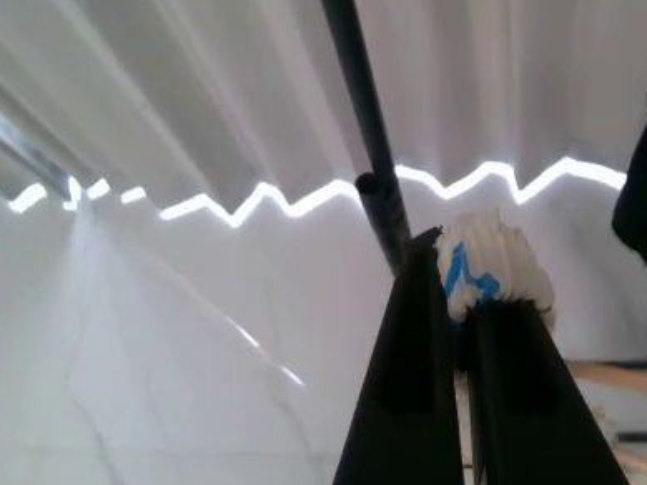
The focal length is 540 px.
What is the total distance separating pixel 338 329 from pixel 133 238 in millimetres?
645

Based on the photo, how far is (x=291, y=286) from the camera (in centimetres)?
133.4

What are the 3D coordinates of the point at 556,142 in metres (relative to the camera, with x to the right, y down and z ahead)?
(0.555, -0.241, 1.233)

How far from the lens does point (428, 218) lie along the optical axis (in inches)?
52.00

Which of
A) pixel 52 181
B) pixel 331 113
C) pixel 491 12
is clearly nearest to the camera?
pixel 491 12

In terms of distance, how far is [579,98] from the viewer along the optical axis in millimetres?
1126

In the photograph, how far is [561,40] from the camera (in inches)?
39.78

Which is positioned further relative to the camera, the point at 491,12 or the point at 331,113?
the point at 331,113

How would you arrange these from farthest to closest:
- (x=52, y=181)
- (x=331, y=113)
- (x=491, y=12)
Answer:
1. (x=52, y=181)
2. (x=331, y=113)
3. (x=491, y=12)

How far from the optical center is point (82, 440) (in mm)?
1287

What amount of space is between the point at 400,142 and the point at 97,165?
0.825m

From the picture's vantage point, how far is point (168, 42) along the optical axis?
3.847 feet

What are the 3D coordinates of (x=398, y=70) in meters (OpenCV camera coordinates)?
(0.161, -0.365, 1.149)

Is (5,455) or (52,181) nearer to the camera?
(5,455)

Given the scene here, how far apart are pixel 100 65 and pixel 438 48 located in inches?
28.56

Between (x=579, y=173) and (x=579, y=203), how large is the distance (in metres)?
0.083

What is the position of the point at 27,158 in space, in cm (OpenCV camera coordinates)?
(-76.7, -21.9, 154.6)

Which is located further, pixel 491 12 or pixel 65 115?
pixel 65 115

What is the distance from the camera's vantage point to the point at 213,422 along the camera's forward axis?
48.37 inches

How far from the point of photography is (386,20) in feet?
3.454

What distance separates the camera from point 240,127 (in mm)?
1349

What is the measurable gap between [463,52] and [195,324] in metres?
0.879

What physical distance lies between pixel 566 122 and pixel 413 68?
0.384 metres
